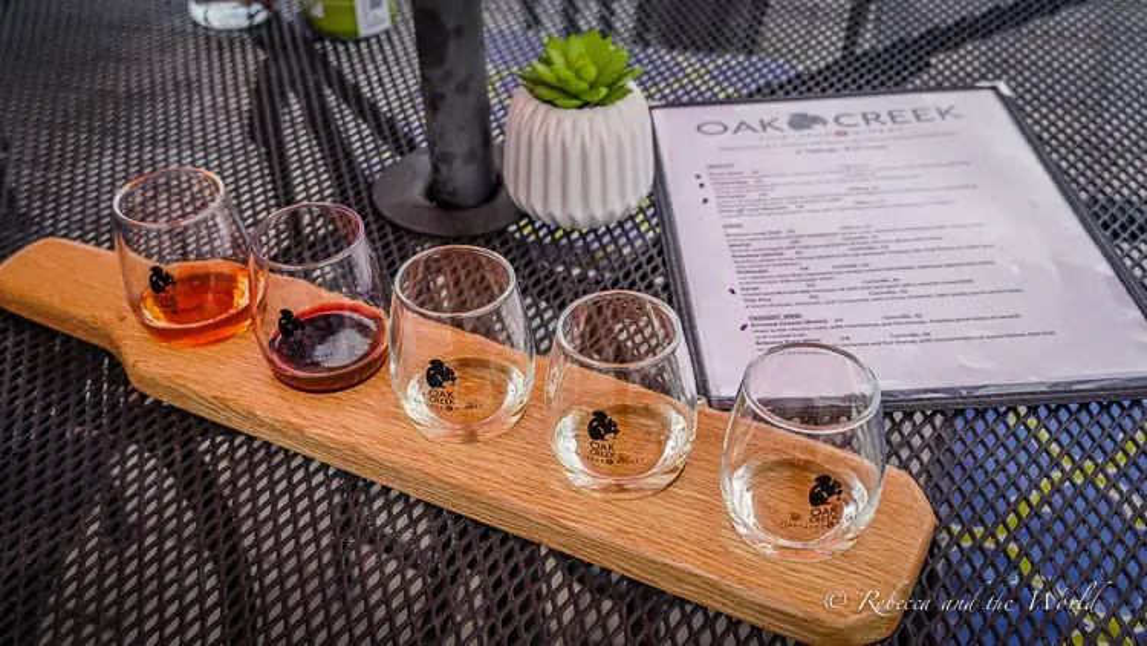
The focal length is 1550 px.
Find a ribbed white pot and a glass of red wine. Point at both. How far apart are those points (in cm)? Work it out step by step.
Ribbed white pot: at (578, 159), depth ≈ 86.1 cm
Glass of red wine: at (317, 297), depth ≈ 78.1 cm
Difference in the image plane ≈ 15.3 cm
Depth difference = 86.1 − 78.1 = 8.0 cm
Straight-line distance = √(difference in the image plane² + depth difference²) = √(15.3² + 8.0²) = 17.3 cm
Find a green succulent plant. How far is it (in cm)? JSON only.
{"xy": [580, 72], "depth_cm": 84.5}
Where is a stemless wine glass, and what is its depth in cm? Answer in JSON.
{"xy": [803, 452], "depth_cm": 71.6}
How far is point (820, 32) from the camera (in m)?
1.106
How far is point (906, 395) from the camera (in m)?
0.789
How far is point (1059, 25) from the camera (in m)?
1.095
